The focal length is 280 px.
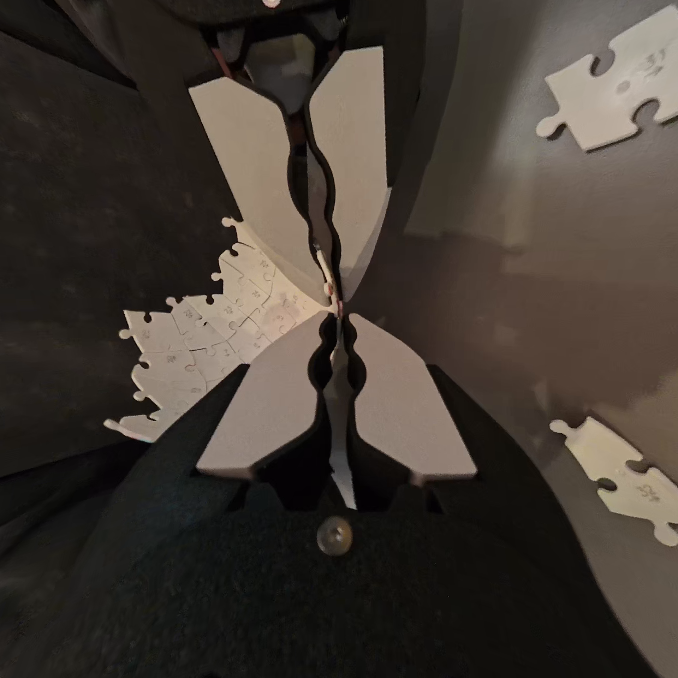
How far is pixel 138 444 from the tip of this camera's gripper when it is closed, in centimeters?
28.6

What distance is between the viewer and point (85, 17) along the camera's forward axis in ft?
0.674

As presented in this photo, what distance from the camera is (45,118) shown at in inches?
8.49

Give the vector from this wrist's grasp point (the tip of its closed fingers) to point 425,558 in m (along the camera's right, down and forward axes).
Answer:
(0.015, 0.046, -0.096)

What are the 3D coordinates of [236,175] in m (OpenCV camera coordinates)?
(-0.037, -0.059, 0.102)

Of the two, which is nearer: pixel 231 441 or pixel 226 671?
pixel 226 671

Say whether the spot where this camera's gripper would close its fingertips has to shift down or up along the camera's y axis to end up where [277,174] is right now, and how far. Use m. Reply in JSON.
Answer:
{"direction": "up", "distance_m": 0.050}

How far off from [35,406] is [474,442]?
1.124ft

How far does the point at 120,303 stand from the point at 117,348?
0.131 ft

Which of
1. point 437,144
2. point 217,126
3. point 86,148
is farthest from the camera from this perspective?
point 86,148

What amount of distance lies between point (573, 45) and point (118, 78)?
12.55 inches

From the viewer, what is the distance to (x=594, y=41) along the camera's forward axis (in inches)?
3.34

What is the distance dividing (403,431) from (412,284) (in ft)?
0.359

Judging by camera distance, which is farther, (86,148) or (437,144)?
(86,148)

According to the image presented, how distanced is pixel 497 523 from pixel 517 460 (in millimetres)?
17

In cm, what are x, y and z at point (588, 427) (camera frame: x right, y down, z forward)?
(9.4, 3.3, 10.7)

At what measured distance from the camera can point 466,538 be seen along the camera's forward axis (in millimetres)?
49

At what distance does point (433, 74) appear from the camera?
12.4 cm

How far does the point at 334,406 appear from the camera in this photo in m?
0.278

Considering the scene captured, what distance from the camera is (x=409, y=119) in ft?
0.332

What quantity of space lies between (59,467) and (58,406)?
0.063 metres

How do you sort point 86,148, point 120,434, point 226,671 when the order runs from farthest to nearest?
point 120,434, point 86,148, point 226,671

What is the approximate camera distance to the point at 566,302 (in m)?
0.106

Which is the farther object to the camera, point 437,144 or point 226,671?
point 437,144

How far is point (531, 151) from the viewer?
0.104 metres

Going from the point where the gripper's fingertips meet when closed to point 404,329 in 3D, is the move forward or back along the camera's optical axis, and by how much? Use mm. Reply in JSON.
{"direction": "forward", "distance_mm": 34}

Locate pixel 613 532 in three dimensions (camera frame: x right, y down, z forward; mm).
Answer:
(109, 76, 112)
